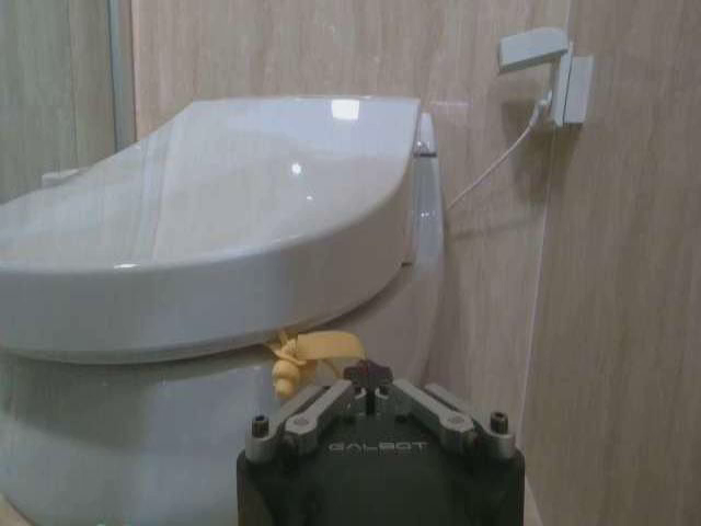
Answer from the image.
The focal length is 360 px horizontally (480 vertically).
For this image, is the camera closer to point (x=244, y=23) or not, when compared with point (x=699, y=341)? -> No.
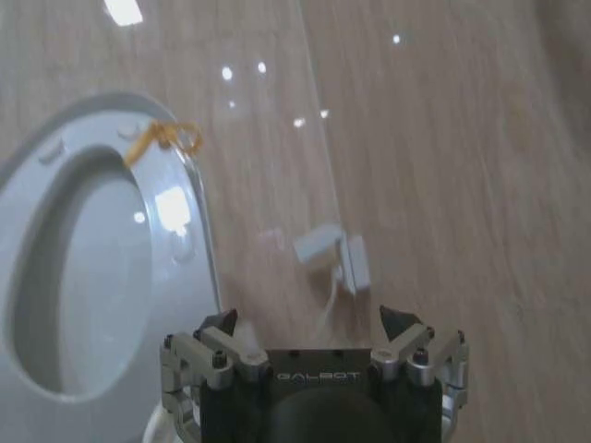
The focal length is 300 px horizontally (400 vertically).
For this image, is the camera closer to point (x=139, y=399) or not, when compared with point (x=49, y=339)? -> Yes.
